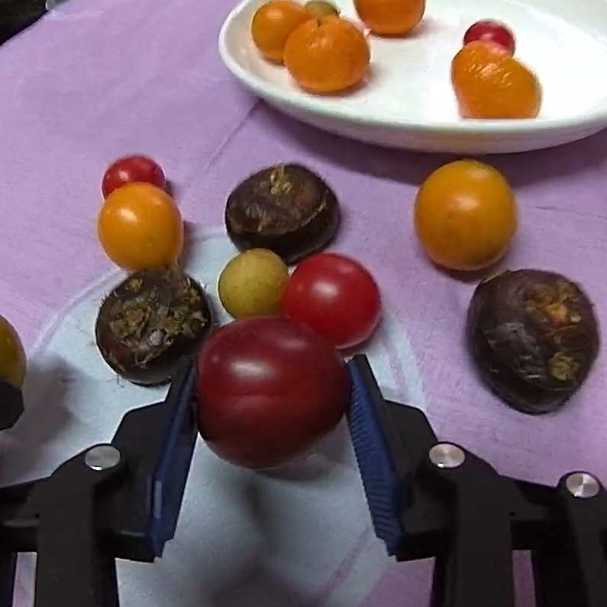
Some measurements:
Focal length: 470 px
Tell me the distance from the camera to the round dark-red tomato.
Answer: 3.9 inches
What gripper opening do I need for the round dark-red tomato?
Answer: 1.4 inches
